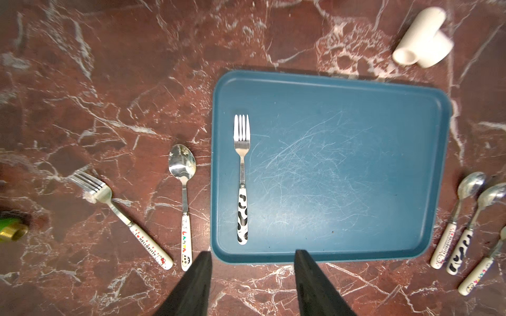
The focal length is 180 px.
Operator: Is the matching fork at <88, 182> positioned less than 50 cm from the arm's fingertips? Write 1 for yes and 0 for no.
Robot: 1
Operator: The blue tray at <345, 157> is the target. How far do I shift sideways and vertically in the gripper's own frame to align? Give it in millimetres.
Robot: 148 to the right, then 40 down
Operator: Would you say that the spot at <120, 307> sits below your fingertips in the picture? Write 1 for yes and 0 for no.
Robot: 1
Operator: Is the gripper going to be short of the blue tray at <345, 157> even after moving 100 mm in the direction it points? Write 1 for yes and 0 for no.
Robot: 1
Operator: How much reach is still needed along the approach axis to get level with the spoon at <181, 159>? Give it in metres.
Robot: 0.151
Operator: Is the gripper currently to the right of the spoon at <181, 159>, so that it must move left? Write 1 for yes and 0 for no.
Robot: 1
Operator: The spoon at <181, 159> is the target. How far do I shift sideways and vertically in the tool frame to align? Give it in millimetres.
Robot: 95 to the left, then 24 down
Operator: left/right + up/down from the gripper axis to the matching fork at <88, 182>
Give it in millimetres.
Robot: 226 to the left, then 52 down
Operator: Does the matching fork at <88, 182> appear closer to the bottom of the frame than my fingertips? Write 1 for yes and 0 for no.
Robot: 0
